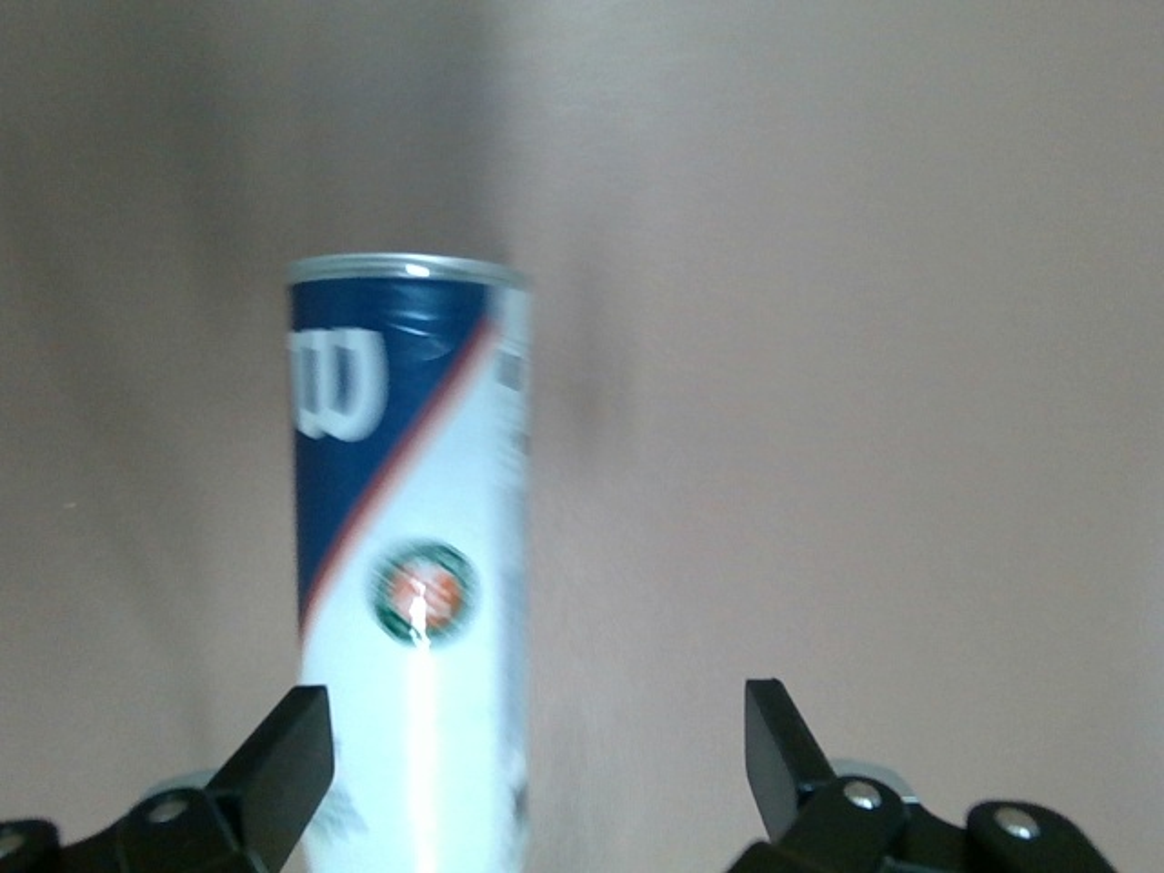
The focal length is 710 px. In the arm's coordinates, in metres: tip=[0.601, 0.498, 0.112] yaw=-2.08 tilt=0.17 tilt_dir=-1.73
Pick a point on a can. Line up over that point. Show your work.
Can: at (410, 344)
Where the gripper would land: (528, 649)
Gap right in the image ≈ -0.029 m
Gap up in the image ≈ 0.082 m
Image right, in the arm's axes = (cos(yaw), sin(yaw)) = (cos(-2.08), sin(-2.08)) = (-0.487, -0.873)
Image up, in the arm's axes = (-sin(yaw), cos(yaw)) = (0.873, -0.487)
Move = gap right · image right + gap up · image up = -0.029 · (-0.487, -0.873) + 0.082 · (0.873, -0.487) = (0.086, -0.015) m
Goal = tip + move = (0.601, 0.498) + (0.086, -0.015) = (0.687, 0.483) m
Length of the move = √(0.086² + (-0.015)²) = 0.087 m
Lined up before the move (within 0.02 m)? 0.087 ≥ 0.02, so no
